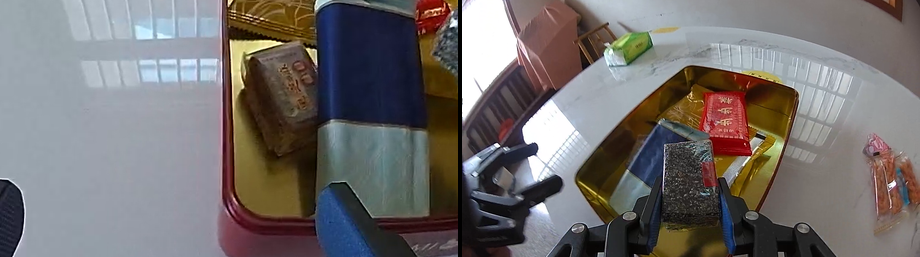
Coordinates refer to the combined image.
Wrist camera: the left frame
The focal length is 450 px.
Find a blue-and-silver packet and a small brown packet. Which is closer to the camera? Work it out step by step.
Blue-and-silver packet: pixel (370, 97), depth ≈ 18.5 cm
Small brown packet: pixel (283, 86), depth ≈ 20.8 cm
Comparison: 18.5 < 20.8
Answer: blue-and-silver packet
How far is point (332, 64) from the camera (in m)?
0.20
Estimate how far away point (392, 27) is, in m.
0.20
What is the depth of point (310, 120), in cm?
19.7
